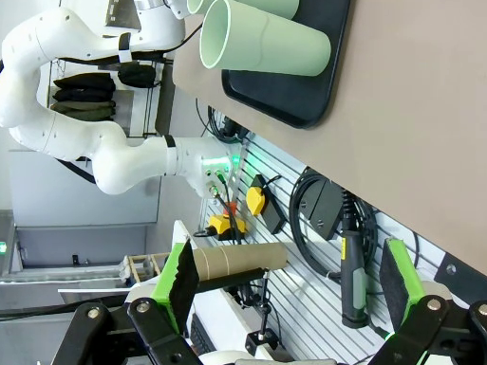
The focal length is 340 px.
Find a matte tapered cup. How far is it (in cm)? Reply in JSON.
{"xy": [243, 37], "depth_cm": 36.6}
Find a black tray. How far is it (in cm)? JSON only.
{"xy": [293, 99], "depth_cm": 52.4}
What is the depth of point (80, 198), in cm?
388.7
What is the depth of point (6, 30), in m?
2.99
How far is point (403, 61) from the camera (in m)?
0.36
